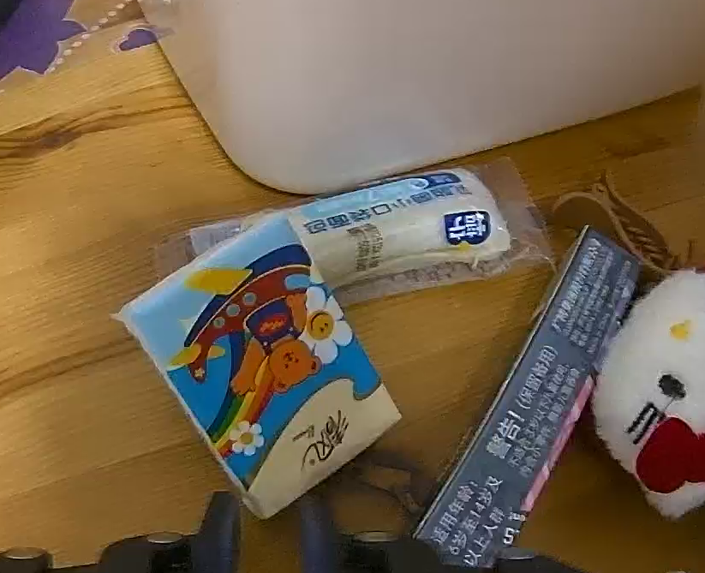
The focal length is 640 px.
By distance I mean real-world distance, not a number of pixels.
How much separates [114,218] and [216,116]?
50 mm

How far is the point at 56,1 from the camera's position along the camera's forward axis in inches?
10.63

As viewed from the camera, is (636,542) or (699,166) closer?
(636,542)

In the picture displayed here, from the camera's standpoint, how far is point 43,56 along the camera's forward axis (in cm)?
24.9

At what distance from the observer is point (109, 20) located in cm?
26.5

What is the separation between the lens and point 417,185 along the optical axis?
0.677 feet

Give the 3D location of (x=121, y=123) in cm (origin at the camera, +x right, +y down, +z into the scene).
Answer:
(-8.8, -6.5, 23.2)

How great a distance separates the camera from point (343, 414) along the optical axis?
0.519 ft

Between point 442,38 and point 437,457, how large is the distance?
11.6cm

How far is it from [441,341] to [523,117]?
8.9cm

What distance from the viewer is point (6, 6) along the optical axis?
25.1cm

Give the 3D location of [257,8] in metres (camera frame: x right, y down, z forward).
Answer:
(-0.021, -0.067, 0.141)

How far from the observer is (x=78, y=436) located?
169mm

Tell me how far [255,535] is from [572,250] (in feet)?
0.45

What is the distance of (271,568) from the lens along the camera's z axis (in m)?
0.16

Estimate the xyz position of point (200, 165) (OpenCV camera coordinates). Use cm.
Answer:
(-5.4, -4.4, 22.4)

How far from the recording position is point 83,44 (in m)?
0.26

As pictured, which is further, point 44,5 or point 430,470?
point 44,5

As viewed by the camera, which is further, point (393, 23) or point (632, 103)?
point (632, 103)

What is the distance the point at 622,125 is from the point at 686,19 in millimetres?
68

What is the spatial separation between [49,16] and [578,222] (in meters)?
0.25
